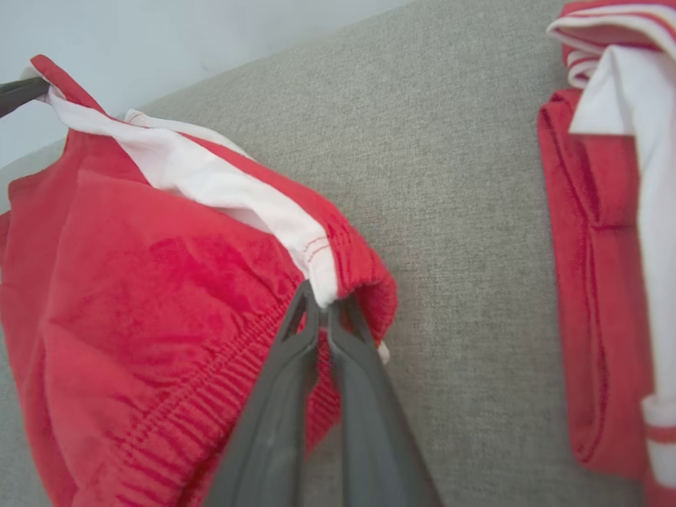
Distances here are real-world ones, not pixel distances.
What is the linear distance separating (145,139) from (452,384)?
185 millimetres

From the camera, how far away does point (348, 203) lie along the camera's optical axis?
5.57 inches

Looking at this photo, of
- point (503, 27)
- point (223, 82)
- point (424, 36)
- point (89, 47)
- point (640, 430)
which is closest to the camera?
point (640, 430)

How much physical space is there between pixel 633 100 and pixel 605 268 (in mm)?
41

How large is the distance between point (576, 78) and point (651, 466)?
0.105 metres

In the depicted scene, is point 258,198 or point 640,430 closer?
point 640,430

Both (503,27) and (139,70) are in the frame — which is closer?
(503,27)

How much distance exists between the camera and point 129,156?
0.197 metres

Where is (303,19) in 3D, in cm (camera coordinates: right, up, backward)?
(-3.9, 25.6, -37.3)

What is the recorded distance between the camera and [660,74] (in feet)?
0.253

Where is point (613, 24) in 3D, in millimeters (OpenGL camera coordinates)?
(71, 59, -86)

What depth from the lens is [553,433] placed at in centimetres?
8.6

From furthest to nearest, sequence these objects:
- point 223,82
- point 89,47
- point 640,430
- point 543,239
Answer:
1. point 89,47
2. point 223,82
3. point 543,239
4. point 640,430

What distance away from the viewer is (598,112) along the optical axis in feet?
0.293

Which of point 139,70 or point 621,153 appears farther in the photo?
point 139,70

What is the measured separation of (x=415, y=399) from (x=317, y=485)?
39 mm

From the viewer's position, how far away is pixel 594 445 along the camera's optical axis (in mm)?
76

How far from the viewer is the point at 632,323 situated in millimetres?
78

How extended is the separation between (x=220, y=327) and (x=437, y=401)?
0.255 feet

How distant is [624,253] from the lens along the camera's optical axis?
3.38 inches

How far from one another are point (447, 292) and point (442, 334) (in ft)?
0.044

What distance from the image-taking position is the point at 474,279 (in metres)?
0.109

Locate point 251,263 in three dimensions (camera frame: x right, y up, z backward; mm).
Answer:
(-34, -4, -134)
